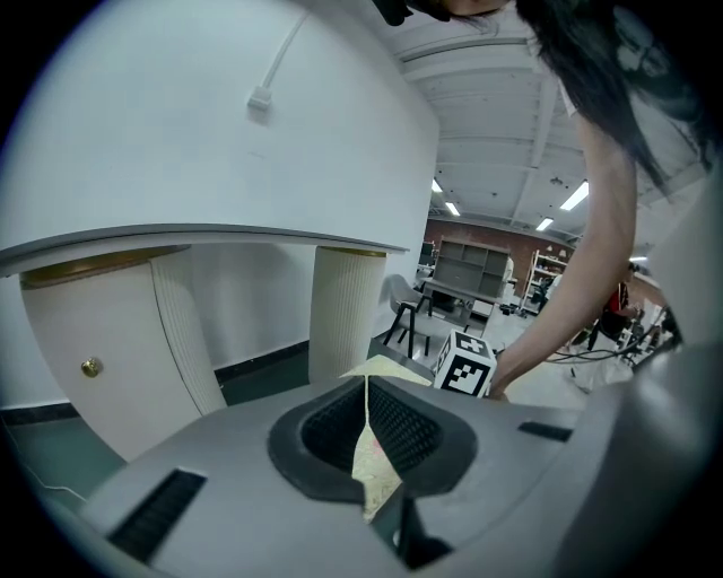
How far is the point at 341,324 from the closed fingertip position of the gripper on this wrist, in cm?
53.3

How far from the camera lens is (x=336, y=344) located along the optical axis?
654 millimetres

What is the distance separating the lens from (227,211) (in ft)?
1.83

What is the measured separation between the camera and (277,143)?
590 mm

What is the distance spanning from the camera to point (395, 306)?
4.767ft

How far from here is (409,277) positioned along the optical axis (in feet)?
6.67

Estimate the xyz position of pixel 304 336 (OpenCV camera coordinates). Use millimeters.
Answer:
(-374, 314, 1057)

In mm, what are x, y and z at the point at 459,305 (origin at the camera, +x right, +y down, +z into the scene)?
(2073, 348, 3327)

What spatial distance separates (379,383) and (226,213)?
818 mm

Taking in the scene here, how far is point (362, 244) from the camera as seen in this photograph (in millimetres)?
447

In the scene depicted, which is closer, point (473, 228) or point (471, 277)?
point (471, 277)

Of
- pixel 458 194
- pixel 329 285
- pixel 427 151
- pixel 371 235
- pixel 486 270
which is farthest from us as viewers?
pixel 458 194

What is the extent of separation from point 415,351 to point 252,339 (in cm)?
160.9

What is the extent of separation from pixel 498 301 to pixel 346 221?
6.038ft

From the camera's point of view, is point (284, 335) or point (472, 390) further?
point (284, 335)

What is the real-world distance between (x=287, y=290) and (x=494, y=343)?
2896 millimetres

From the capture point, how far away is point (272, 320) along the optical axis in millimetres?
857

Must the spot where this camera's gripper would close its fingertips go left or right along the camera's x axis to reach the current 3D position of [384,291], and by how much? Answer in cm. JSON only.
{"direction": "right", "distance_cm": 21.8}

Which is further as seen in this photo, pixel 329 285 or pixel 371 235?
pixel 371 235

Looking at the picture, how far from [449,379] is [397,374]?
26.8cm

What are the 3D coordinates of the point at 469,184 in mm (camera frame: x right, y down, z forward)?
(2388, -2327, 3060)

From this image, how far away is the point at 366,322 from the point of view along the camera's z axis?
0.68 meters

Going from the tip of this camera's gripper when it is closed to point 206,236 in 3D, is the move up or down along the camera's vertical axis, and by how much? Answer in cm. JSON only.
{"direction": "up", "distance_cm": 12.3}

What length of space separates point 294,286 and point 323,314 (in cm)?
37.5

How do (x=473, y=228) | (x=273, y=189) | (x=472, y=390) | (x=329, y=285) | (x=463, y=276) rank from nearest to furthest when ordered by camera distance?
1. (x=472, y=390)
2. (x=329, y=285)
3. (x=273, y=189)
4. (x=463, y=276)
5. (x=473, y=228)

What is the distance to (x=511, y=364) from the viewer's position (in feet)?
0.59

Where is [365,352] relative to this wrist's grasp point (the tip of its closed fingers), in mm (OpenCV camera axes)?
(9, 243, 650)
